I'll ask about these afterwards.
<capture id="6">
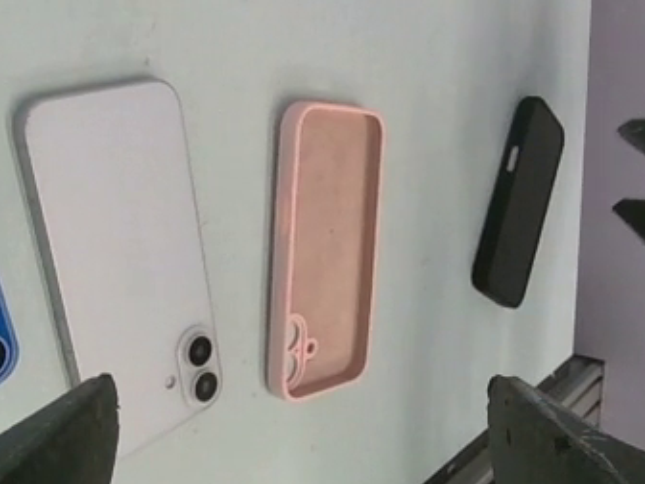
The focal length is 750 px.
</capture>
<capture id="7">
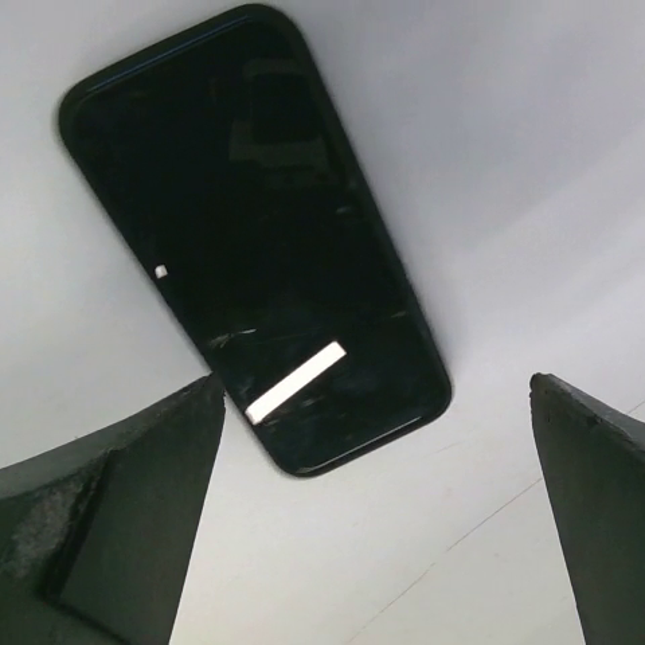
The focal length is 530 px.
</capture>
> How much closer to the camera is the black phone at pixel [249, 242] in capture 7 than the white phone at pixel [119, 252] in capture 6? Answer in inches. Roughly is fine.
5 inches
